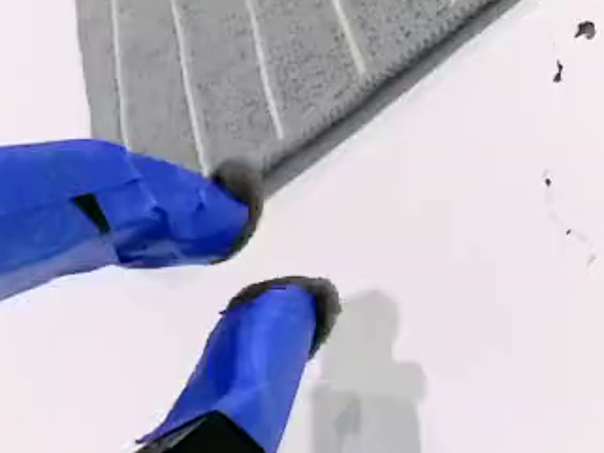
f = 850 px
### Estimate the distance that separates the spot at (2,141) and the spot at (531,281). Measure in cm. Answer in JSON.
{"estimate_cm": 18.8}

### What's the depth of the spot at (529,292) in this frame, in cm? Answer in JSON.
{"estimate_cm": 12.9}

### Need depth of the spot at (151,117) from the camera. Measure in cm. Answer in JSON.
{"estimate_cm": 21.2}

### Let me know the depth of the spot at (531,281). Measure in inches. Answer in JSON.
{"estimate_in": 5.1}

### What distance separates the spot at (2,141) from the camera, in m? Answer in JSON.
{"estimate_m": 0.265}

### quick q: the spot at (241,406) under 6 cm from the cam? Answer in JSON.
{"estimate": false}

